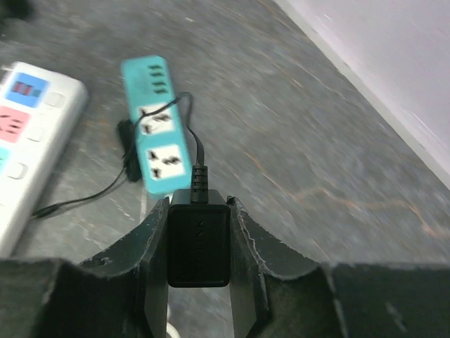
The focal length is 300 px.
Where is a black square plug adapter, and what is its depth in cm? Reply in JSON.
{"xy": [197, 222], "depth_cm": 12.2}
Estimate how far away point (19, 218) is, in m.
0.291
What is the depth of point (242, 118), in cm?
37.1
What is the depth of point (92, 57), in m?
0.372
